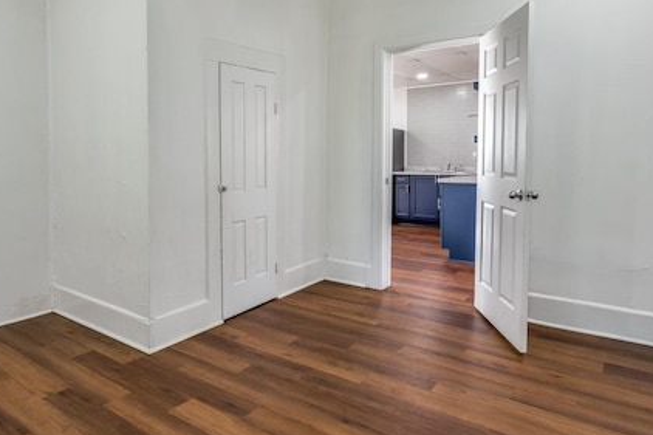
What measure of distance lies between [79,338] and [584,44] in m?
4.08

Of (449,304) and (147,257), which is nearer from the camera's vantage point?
(147,257)

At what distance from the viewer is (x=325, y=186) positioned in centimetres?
449

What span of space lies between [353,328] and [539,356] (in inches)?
47.0

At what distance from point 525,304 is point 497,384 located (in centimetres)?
60

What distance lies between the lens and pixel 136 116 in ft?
9.20

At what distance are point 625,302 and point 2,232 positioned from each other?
4492mm

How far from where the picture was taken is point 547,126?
338 cm

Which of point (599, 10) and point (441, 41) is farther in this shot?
point (441, 41)

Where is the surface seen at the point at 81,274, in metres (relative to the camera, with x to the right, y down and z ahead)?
(-1.86, 0.43, 3.34)

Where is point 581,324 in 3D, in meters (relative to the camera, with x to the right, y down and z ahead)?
(1.80, 0.75, 3.42)

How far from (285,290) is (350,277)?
70 centimetres

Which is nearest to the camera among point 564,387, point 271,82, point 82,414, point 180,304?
point 82,414

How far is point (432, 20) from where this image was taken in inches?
149

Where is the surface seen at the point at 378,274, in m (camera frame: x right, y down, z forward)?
(0.47, 0.52, 4.29)

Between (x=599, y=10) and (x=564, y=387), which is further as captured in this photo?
(x=599, y=10)

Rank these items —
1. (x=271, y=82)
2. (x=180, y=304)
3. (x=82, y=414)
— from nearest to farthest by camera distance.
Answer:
(x=82, y=414)
(x=180, y=304)
(x=271, y=82)

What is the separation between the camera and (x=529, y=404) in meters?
2.44

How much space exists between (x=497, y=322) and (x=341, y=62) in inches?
105

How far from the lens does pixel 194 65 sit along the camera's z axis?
3022mm

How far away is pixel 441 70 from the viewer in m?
7.58

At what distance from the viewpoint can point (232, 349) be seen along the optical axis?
2.98 m

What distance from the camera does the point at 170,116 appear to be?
2898mm
